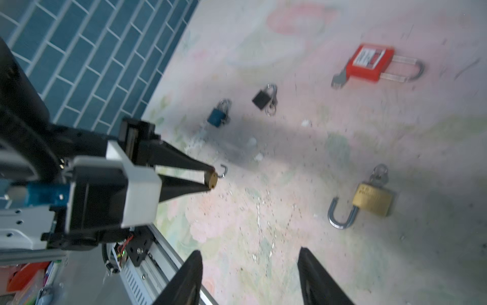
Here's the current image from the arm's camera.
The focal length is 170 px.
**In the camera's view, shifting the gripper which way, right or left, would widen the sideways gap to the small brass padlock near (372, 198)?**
Left.

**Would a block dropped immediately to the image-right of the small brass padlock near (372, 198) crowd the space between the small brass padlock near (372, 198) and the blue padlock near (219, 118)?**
No.

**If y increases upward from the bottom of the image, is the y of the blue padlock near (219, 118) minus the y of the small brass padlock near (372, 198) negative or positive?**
Positive.

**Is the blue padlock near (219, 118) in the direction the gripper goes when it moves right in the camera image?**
No.

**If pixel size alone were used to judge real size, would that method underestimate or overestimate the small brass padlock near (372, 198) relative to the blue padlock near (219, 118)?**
Overestimate.

